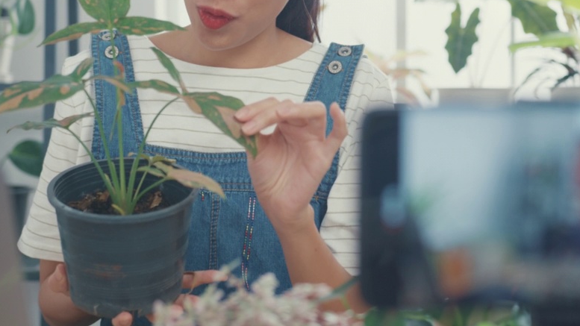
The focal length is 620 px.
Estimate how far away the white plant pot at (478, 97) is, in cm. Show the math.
Opposite edges: (437, 96), (510, 95)
Actual size ~ 17.8 cm
Apparent size = sqrt((510 - 437)**2 + (96 - 95)**2) = 73 px
Distance = focal length * actual size / apparent size = 620 * 17.8 / 73 = 151.2 cm
